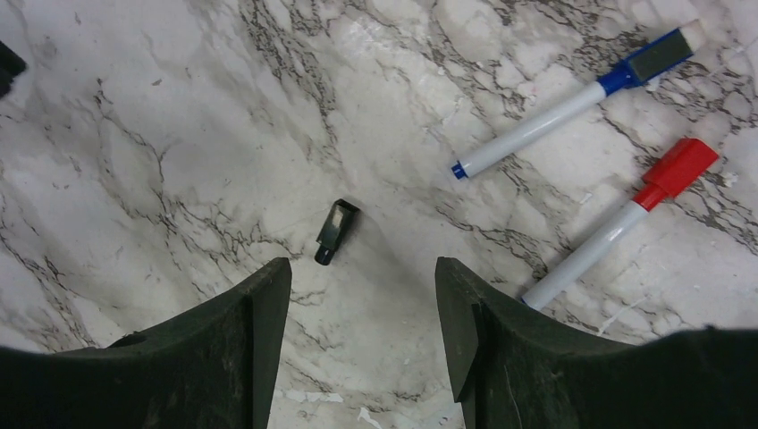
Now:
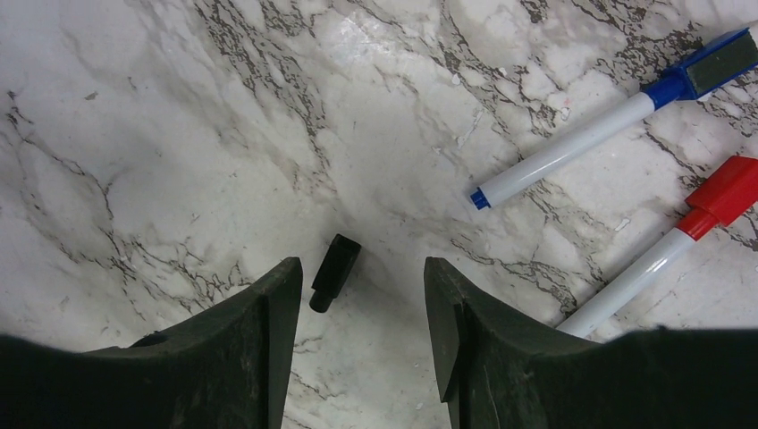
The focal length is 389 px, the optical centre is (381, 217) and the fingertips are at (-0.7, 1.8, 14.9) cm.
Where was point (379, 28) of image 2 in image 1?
[380, 29]
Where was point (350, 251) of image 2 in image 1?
[351, 213]
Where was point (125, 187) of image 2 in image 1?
[175, 155]
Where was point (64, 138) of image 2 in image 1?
[134, 116]
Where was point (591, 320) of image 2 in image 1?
[557, 285]
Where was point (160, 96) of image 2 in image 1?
[208, 82]
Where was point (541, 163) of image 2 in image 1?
[511, 141]
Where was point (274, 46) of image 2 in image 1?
[298, 43]
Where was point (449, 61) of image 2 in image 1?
[435, 56]
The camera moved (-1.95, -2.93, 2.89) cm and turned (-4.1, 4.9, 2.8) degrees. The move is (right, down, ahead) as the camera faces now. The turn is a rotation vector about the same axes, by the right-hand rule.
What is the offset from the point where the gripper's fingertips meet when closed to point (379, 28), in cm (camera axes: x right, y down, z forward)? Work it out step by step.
Same point in image 1: (380, 29)
Lens distortion: small
Without the rotation = (380, 29) rotated by (4.1, -4.9, -2.8) degrees = (336, -7)
Shift in x = 336 − 379 = -43 px
Pixels from centre = 336 − 381 = -45 px
Depth = (focal length × move right − pixels from centre × move ahead) ÷ shift = (389 × (-1.95) − (-45) × 2.89) ÷ (-43) = (-758.55 − (-130.05)) ÷ (-43) = -628.5 ÷ (-43) = 14.6 cm
Right of the camera = (x − centre x) × depth ÷ focal length = (379 − 381) × 14.6 ÷ 389 = -0.1 cm
Down from the camera = (y − centre y) × depth ÷ focal length = (28 − 217) × 14.6 ÷ 389 = -7.1 cm
Offset = (right, down, depth) − fingertips = (-0.1, -7.1, 14.6) − (-0.7, 1.8, 14.9) = (0.6, -8.9, -0.3) cm
Would the fingertips close on that exact spot? no
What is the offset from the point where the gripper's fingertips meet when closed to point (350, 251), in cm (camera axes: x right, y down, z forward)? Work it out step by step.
Same point in image 1: (351, 213)
Lens distortion: small
Without the rotation = (351, 213) rotated by (4.1, -4.9, -2.8) degrees = (316, 187)
Shift in y = 187 − 251 = -64 px
Pixels from centre = 187 − 217 = -30 px
Depth = (focal length × move down − pixels from centre × move ahead) ÷ shift = (389 × (-2.93) − (-30) × 2.89) ÷ (-64) = (-1139.77 − (-86.7)) ÷ (-64) = -1053.07 ÷ (-64) = 16.5 cm
Right of the camera = (x − centre x) × depth ÷ focal length = (350 − 381) × 16.5 ÷ 389 = -1.3 cm
Down from the camera = (y − centre y) × depth ÷ focal length = (251 − 217) × 16.5 ÷ 389 = 1.4 cm
Offset = (right, down, depth) − fingertips = (-1.3, 1.4, 16.5) − (-0.7, 1.8, 14.9) = (-0.6, -0.4, 1.6) cm
Would the fingertips close on that exact spot? maybe
